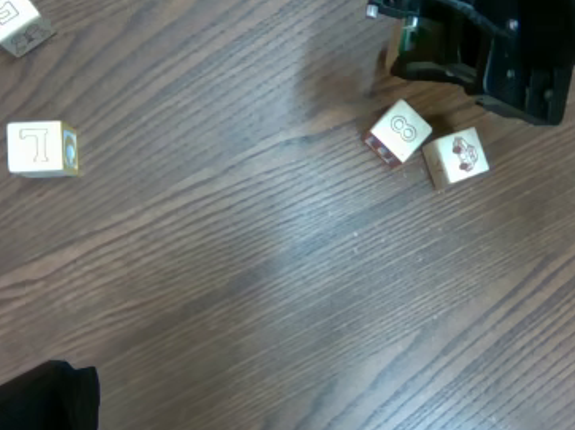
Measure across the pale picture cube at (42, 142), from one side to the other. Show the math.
Actual size ≈ 3.3 cm
Opposite edges: (42, 121), (42, 176)
Apparent size = 176 − 121 = 55 px
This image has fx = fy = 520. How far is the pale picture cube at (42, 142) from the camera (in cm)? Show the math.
Depth = focal length × actual size ÷ apparent size = 520 × 3.3 ÷ 55 = 31.2 cm
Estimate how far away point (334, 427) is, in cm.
34.6
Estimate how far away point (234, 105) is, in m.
0.348
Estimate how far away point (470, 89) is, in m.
0.245
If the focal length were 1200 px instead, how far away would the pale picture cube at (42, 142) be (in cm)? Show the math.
Depth = focal length × actual size ÷ apparent size = 1200 × 3.3 ÷ 55 = 72.0 cm
